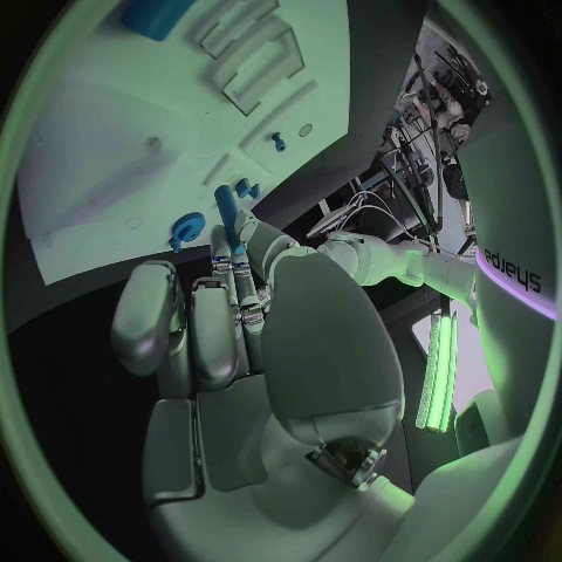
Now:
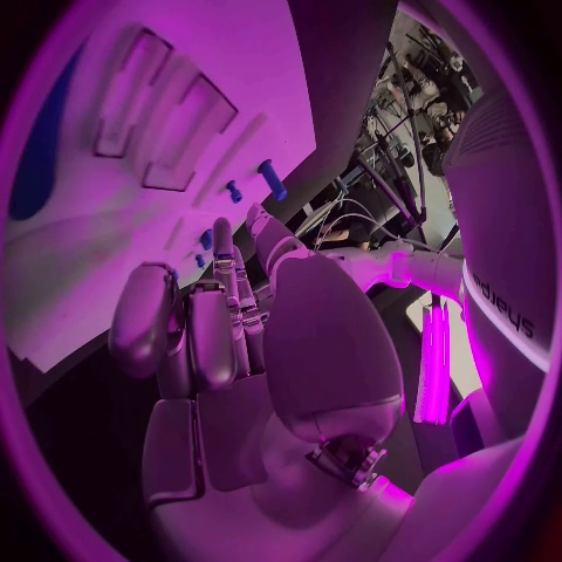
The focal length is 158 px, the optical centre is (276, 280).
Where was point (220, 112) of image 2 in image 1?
[292, 62]
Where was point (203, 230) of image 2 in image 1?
[241, 176]
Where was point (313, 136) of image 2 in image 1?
[347, 118]
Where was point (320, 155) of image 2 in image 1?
[348, 144]
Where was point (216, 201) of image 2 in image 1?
[260, 148]
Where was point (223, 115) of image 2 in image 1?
[293, 65]
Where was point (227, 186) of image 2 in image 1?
[273, 137]
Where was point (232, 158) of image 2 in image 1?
[284, 110]
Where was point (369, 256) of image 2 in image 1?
[387, 248]
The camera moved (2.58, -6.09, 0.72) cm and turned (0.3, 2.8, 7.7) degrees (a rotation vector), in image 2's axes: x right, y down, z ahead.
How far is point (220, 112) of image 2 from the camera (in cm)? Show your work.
Match in image 1: (292, 62)
Lens distortion: too large to triangulate
Depth: about 7.5 cm
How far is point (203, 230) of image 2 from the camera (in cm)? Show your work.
Match in image 1: (241, 176)
Lens distortion: too large to triangulate
Depth: about 21.7 cm
